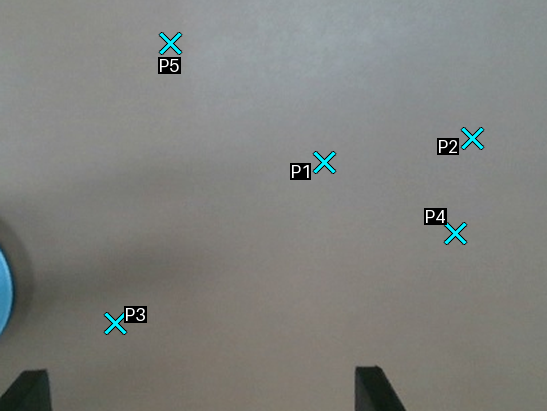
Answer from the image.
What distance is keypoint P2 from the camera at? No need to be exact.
The estimated depth of keypoint P2 from the camera is 24 inches.
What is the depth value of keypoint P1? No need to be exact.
The range from the camera to keypoint P1 is 23 inches.
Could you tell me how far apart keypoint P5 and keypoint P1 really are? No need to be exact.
Measured in 3D, the distance from keypoint P5 to keypoint P1 is 8 inches.
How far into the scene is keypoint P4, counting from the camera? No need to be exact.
Keypoint P4 lies at roughly 24 inches from the camera.
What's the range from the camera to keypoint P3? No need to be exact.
The distance from the camera to keypoint P3 is 24 inches.
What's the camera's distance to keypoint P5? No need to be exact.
Along the camera's viewing axis, keypoint P5 is 22 inches out.
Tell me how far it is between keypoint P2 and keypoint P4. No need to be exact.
Keypoint P4 lies at a distance from keypoint P2 of about 4 inches.
